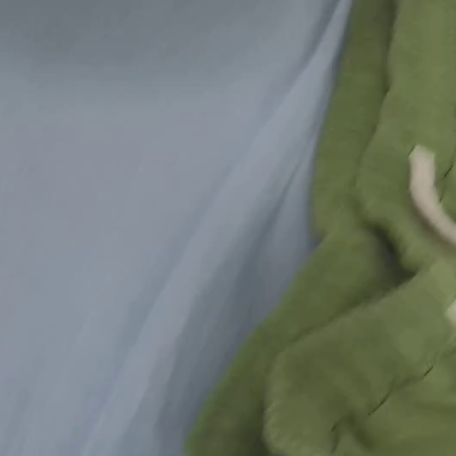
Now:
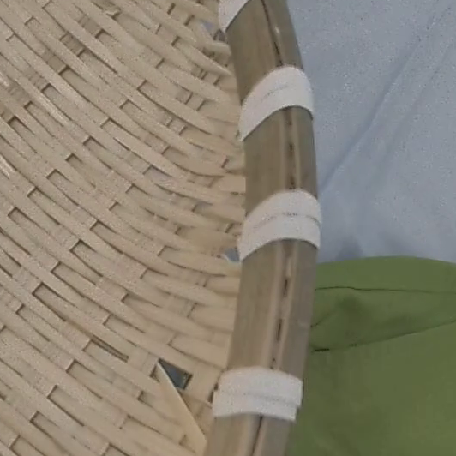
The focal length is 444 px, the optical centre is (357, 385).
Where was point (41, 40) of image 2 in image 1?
moved
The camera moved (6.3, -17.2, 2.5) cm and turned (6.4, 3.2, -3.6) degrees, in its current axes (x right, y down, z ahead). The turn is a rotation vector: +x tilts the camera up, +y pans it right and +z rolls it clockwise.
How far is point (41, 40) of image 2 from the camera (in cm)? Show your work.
In image 1: it moved, so can't triangulate
Estimated depth ≈ 8.9 cm
